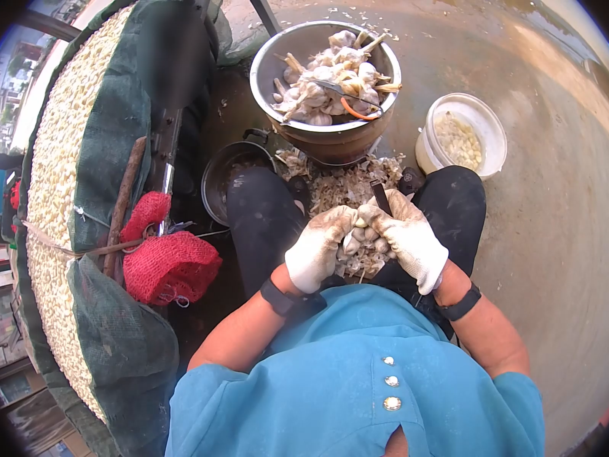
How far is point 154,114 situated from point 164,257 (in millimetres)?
323

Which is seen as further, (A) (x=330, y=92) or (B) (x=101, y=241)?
(A) (x=330, y=92)

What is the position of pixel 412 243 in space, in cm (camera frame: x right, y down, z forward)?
(12.6, 1.7, 25.2)

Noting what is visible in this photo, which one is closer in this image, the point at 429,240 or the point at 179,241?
the point at 429,240

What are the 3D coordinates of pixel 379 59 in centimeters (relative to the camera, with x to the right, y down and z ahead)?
(17.1, -38.8, 41.2)

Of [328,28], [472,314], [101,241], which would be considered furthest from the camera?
[328,28]

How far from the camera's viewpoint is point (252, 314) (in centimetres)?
29.5

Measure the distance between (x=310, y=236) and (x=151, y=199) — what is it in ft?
1.01

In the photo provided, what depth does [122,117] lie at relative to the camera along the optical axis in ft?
1.03

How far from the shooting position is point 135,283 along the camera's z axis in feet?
1.02

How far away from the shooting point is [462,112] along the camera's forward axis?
0.57 meters

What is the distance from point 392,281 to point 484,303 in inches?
7.30

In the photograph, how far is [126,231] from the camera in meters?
0.34

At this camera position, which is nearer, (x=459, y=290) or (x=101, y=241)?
(x=459, y=290)

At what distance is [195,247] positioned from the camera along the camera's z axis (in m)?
0.40

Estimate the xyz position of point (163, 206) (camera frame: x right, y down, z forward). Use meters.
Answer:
(-0.270, -0.042, 0.388)

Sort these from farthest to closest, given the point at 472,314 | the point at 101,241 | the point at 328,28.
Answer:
the point at 328,28 → the point at 101,241 → the point at 472,314

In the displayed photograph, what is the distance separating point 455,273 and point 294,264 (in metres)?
0.21

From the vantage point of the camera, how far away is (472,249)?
0.32 m

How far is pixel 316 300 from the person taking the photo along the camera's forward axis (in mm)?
343

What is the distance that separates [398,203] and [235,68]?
3.436 ft

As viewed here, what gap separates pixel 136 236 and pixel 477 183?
615mm

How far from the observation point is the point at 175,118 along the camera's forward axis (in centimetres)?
40.8
